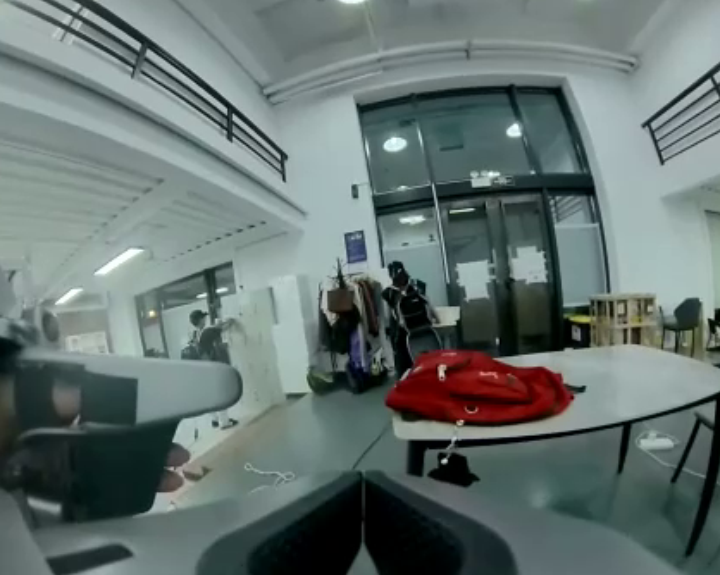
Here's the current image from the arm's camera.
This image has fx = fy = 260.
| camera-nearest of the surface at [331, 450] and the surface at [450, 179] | surface at [331, 450] |
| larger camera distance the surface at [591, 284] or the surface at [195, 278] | surface at [195, 278] |
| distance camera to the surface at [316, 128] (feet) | 13.0 |
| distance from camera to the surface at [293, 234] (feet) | 12.9 |
